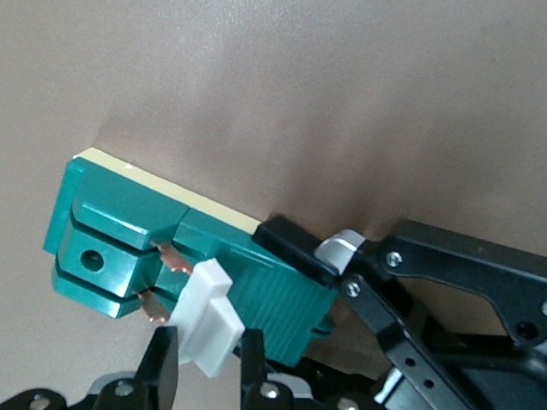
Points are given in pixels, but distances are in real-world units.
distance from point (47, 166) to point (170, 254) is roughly 0.080 m
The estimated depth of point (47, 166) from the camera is 0.204 m.
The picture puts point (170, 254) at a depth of 0.172 m.
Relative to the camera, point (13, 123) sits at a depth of 0.198 m.
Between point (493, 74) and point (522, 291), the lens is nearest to point (522, 291).
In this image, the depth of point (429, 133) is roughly 0.187 m.
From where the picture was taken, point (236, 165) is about 0.197 m away.
